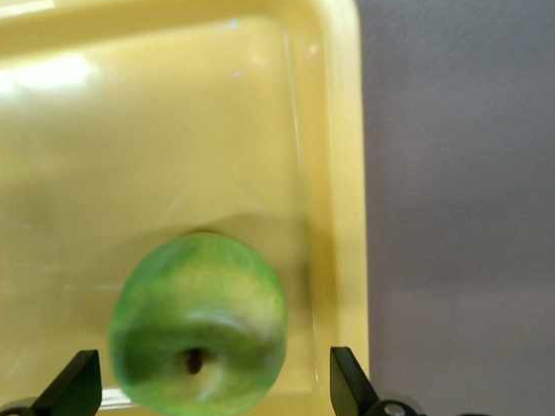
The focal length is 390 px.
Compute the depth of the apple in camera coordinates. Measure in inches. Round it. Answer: 6 in.
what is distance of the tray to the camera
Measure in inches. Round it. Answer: 7 in.
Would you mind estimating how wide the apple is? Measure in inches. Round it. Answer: 3 in.
